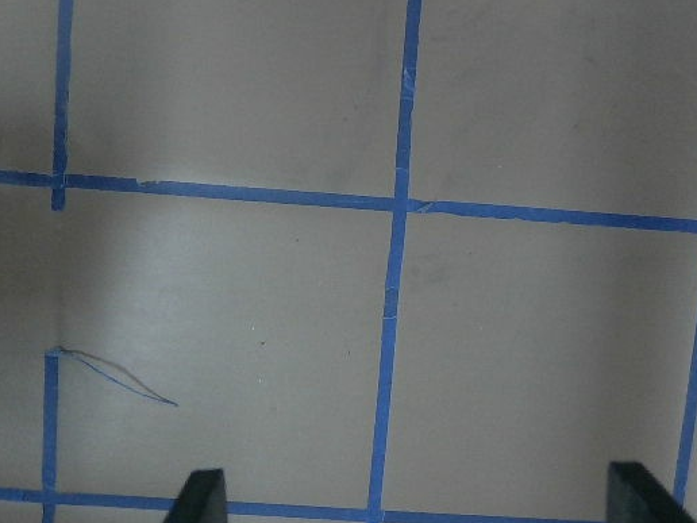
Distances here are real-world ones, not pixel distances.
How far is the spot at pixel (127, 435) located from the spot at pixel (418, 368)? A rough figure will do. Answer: About 22 cm.
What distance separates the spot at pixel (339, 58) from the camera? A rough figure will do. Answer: About 45 cm.
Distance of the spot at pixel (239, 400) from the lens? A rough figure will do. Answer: About 48 cm.
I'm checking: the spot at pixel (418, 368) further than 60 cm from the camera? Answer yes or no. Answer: No.
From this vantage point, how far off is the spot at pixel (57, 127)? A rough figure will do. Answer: About 45 cm.
